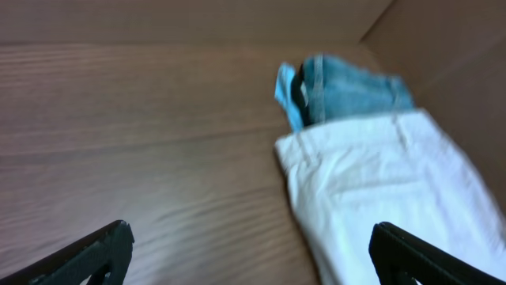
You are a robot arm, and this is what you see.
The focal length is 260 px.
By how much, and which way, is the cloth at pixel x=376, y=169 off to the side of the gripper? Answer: 153 mm to the right.
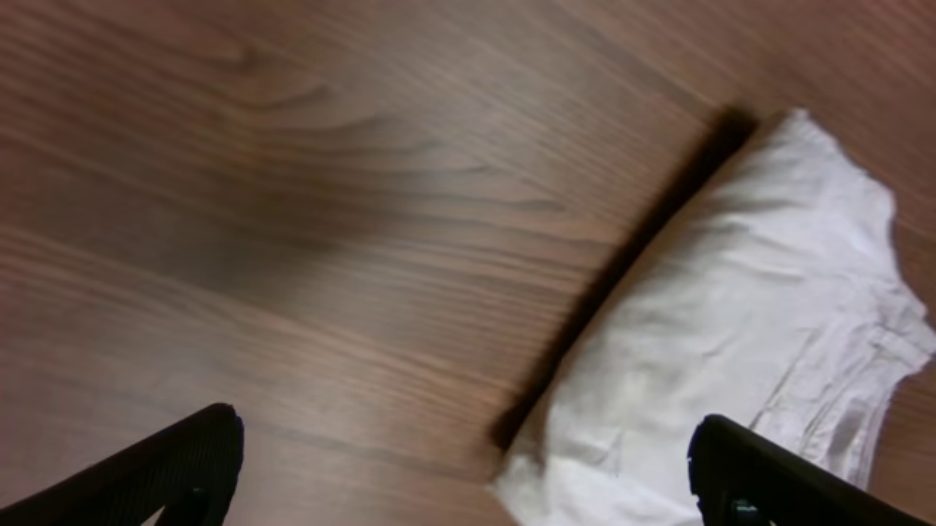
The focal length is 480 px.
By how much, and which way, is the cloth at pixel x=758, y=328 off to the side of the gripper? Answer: 193 mm to the right.
